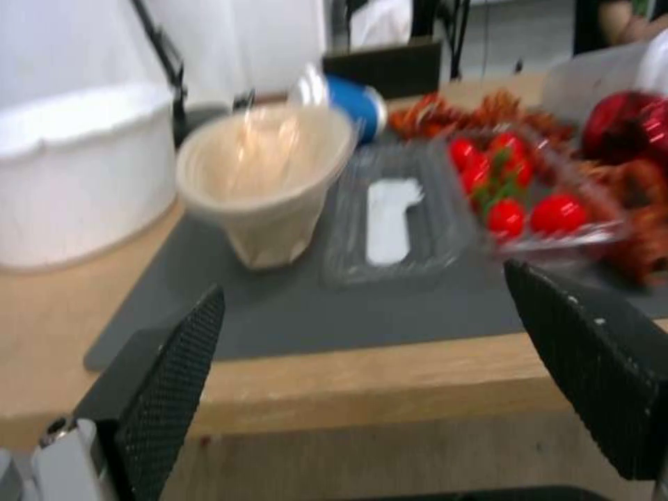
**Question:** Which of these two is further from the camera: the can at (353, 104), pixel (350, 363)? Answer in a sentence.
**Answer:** Out of the can at (353, 104) and pixel (350, 363), the one further from the camera is the can at (353, 104).

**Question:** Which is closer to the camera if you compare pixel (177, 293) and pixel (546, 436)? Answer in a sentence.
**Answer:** In the depth comparison of pixel (177, 293) and pixel (546, 436), the closer one is pixel (177, 293).

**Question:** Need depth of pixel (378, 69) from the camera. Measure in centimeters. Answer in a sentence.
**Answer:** From where the picture was taken, pixel (378, 69) is about 65.1 centimetres away.

